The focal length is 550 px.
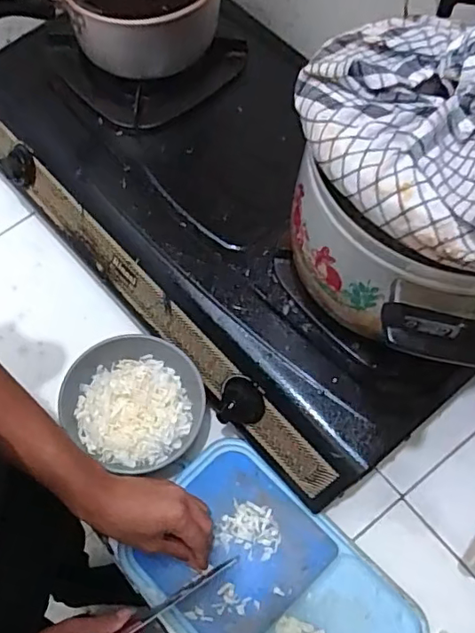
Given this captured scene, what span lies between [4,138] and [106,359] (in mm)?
325

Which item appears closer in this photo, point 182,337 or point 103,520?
point 103,520

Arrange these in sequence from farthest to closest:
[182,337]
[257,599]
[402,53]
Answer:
[182,337] → [257,599] → [402,53]

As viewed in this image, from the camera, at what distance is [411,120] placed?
0.410 metres

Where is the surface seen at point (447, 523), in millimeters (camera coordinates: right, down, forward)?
(230, 241, 633)

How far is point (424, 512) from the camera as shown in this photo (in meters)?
0.636

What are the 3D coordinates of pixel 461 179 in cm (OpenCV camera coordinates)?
(13.5, -8.0, 38.5)

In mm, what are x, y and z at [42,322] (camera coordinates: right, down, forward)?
(-260, 15, 701)

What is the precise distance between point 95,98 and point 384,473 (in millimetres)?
571

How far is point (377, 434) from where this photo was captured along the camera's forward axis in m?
0.551

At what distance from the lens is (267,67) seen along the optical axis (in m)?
0.755

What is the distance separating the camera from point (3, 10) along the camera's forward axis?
577 mm

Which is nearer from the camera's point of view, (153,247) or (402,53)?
(402,53)

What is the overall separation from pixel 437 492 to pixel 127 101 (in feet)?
1.934

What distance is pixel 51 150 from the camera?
2.285ft

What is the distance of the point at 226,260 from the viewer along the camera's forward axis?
0.628 metres

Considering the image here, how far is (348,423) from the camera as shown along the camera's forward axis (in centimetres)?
55.6

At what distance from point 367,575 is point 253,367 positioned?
26.0cm

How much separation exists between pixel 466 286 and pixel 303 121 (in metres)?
0.170

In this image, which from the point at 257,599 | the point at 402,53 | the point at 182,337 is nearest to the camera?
the point at 402,53

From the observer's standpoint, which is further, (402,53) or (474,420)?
(474,420)

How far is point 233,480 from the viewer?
60.5cm

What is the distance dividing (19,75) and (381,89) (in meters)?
0.505
